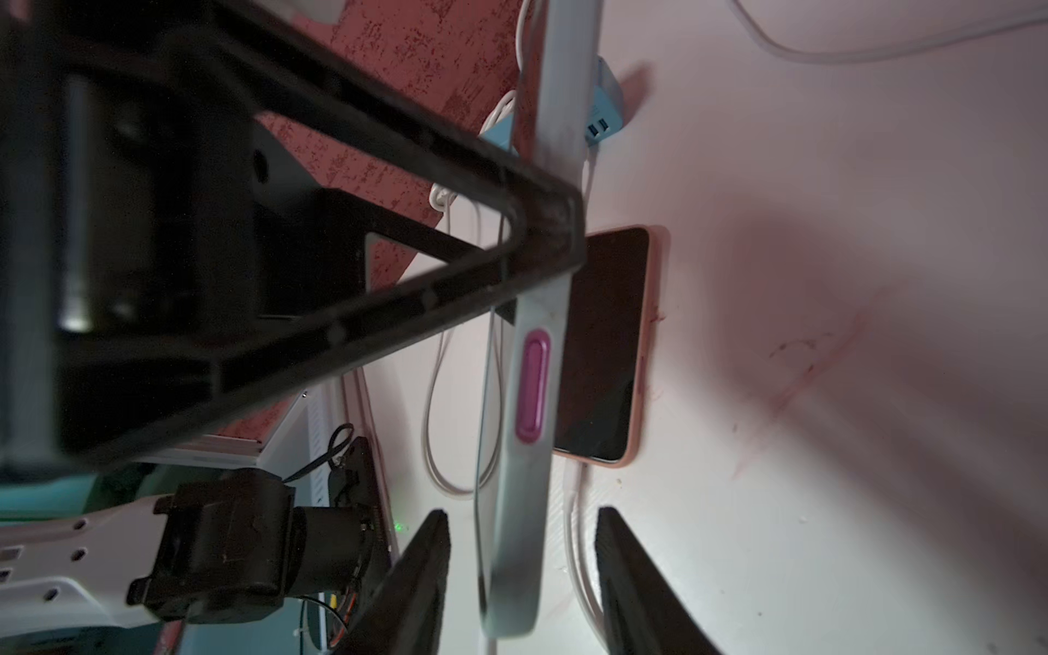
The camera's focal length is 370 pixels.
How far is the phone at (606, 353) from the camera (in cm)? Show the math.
Actual size ≈ 14.7 cm
Opposite edges: (594, 463), (621, 228)
Apparent size = √((621 - 594)² + (463 - 228)²) = 237 px
Distance = focal length · actual size / apparent size = 370 · 14.7 / 237 = 22.9 cm
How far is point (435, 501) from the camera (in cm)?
31.2
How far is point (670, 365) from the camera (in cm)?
21.8
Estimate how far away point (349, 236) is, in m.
0.140
